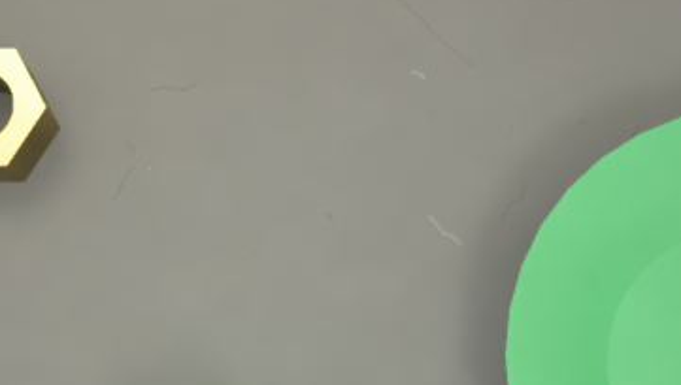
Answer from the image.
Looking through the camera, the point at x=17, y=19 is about thirty-one centimetres away.
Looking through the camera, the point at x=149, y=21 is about thirty-one centimetres away.
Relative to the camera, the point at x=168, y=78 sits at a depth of thirty centimetres.
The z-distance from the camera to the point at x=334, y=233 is twenty-nine centimetres.
